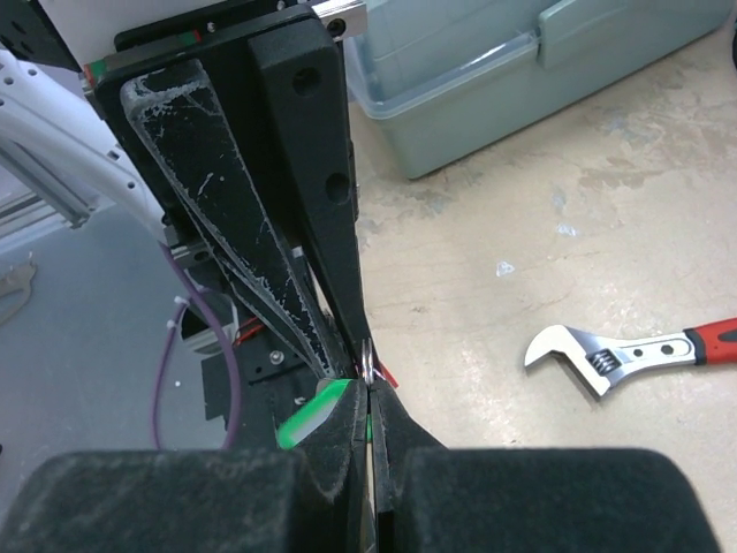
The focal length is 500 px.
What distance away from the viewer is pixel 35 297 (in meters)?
0.643

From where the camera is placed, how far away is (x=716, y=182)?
0.447 m

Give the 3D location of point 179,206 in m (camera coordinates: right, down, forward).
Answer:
(-0.063, -0.023, 0.167)

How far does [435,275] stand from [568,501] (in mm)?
458

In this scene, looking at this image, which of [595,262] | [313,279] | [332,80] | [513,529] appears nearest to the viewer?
[513,529]

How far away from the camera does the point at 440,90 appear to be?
46.1 centimetres

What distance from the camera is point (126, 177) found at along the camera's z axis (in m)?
0.395

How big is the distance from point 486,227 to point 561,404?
0.620ft

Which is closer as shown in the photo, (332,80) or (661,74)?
(332,80)

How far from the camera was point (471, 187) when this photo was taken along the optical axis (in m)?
0.532

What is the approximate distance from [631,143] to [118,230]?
62.6 centimetres

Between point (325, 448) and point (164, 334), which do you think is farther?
point (164, 334)

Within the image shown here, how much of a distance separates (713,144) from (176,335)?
57.1 cm

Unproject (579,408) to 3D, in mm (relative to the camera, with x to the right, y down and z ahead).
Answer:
(163, 102, 380)

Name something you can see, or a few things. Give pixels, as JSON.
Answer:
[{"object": "small split ring", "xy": [367, 361]}]

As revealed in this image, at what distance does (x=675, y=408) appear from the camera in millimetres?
359

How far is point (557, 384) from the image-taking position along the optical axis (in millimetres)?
394

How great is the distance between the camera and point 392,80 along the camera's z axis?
45.5 cm
